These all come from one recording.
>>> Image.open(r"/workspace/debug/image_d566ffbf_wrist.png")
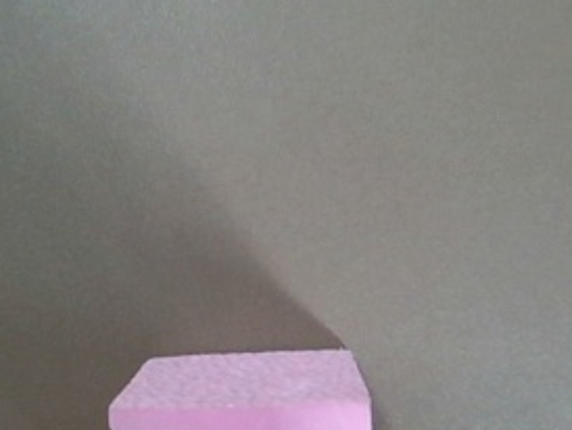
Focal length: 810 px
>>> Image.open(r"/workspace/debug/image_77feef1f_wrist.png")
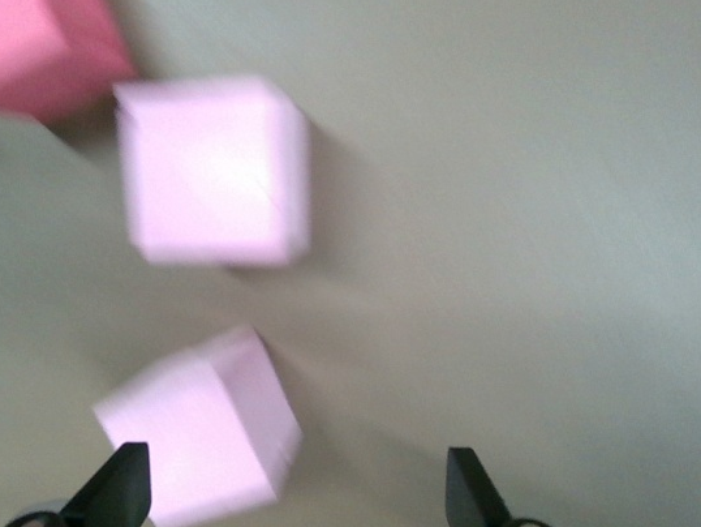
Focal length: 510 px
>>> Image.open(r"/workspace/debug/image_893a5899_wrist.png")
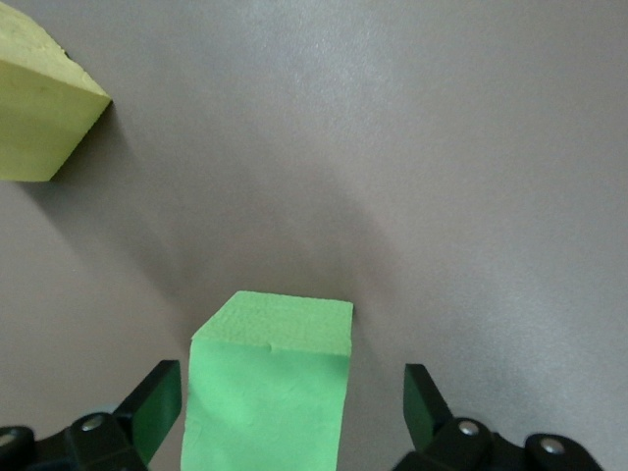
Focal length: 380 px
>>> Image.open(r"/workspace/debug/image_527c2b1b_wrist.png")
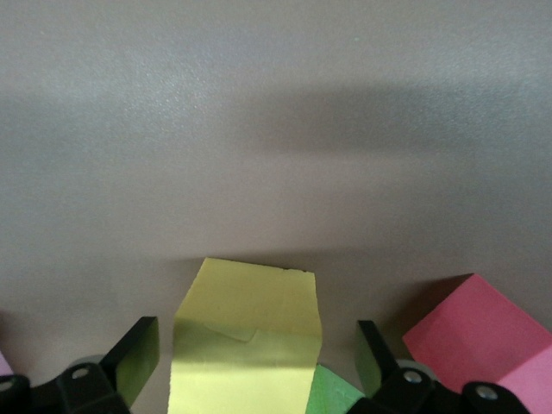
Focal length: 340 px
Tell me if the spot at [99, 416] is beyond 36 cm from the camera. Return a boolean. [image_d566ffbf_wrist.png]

False

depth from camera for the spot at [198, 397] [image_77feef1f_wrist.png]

20.8 cm.

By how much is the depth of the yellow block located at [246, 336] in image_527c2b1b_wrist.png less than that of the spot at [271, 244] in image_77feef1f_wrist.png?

6.0 cm.

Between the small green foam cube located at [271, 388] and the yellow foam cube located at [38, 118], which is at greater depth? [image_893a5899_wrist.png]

The yellow foam cube.

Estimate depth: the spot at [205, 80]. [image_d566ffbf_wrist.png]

23.9 cm.

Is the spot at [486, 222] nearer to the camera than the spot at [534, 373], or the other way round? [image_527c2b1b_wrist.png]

The spot at [534, 373].

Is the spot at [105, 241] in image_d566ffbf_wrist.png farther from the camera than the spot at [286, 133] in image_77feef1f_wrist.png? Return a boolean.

True

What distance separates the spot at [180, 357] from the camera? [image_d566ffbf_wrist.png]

23.6 cm.

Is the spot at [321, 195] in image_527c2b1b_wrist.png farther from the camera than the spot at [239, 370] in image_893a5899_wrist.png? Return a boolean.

True

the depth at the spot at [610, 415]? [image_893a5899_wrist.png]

18.7 cm.

